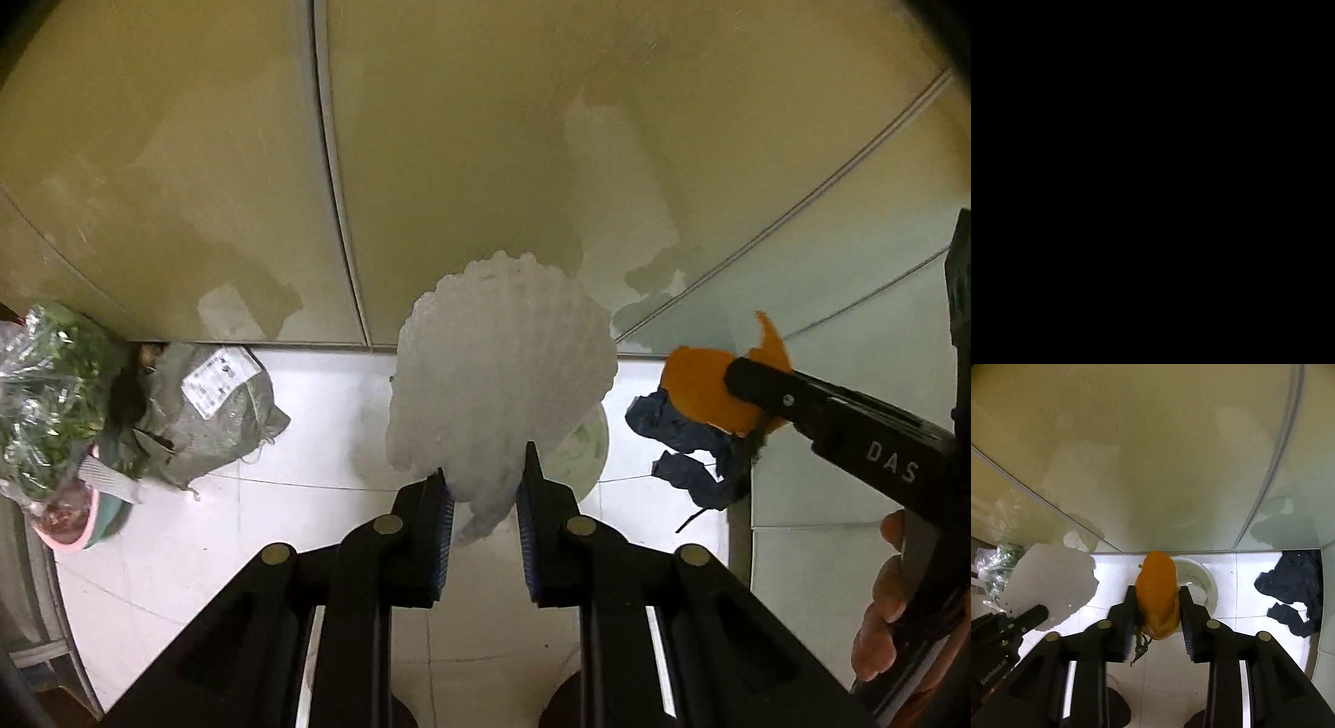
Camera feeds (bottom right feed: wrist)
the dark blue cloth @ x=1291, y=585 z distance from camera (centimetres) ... 40
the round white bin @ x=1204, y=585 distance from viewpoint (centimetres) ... 44
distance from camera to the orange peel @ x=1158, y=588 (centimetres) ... 10
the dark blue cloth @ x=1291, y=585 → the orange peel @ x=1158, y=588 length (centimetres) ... 53
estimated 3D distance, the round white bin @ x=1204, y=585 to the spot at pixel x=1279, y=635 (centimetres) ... 33
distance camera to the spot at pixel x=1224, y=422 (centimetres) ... 10
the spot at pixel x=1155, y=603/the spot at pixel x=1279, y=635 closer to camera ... spot at pixel x=1155, y=603
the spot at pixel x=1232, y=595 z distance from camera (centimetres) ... 47
